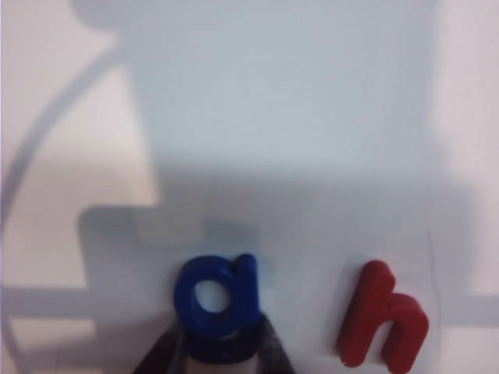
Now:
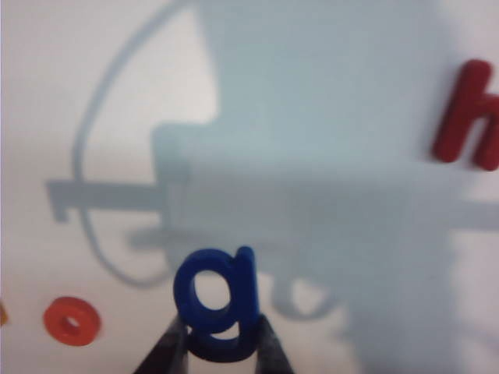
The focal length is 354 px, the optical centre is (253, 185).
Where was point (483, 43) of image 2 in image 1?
[380, 242]
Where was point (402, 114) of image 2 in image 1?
[299, 308]
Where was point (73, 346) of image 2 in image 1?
out of view
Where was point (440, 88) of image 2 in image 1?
[338, 284]
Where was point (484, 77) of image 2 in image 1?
[382, 282]
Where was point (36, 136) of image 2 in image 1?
out of view
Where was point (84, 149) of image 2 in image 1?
out of view
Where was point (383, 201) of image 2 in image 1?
out of view
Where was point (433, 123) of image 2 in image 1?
[333, 317]
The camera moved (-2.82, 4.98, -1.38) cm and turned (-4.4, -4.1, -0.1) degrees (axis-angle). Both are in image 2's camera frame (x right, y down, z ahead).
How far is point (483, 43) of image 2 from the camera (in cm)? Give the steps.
Same point in image 1: (380, 242)
Lens distortion: small
With the camera's turn undone = (380, 242) rotated by (4.4, 4.1, 0.1) degrees = (408, 216)
Shift in y = 216 − 43 = 173 px
Pixels from centre = 216 − 185 = 31 px
Depth = (focal length × move down − pixels from centre × move ahead) / shift = (354 × 4.98 − 31 × (-1.38)) / 173 = (1762.92 − (-42.78)) / 173 = 1805.7 / 173 = 10.4 cm
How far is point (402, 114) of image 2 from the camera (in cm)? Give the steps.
Same point in image 1: (299, 308)
Lens distortion: small
With the camera's turn undone = (299, 308) rotated by (4.4, 4.1, 0.1) degrees = (323, 280)
Shift in y = 280 − 114 = 166 px
Pixels from centre = 280 − 185 = 95 px
Depth = (focal length × move down − pixels from centre × move ahead) / shift = (354 × 4.98 − 95 × (-1.38)) / 166 = (1762.92 − (-131.1)) / 166 = 1894.02 / 166 = 11.4 cm
